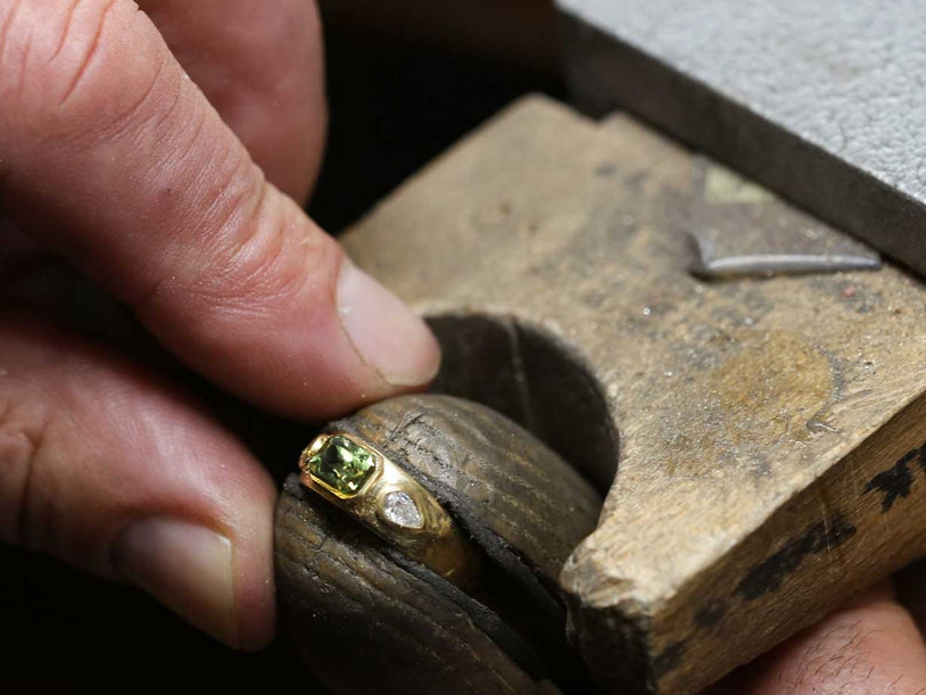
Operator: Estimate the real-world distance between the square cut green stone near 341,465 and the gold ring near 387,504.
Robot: From the square cut green stone near 341,465 to the gold ring near 387,504 it is 0.006 metres.
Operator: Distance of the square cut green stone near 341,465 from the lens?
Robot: The distance from the camera to the square cut green stone near 341,465 is 0.173 metres.
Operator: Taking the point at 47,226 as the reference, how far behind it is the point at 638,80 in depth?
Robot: Taking the point at 47,226 as the reference, the point at 638,80 is farther away by 0.032 metres.
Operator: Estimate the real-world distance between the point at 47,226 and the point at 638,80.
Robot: Between the point at 47,226 and the point at 638,80, the distance is 0.071 metres.
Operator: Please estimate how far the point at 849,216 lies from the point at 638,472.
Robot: From the point at 849,216 to the point at 638,472 it is 0.038 metres.
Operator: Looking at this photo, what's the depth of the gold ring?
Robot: The scene depth at the gold ring is 0.171 metres.
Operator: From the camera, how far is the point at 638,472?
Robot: The range from the camera to the point at 638,472 is 0.173 metres.
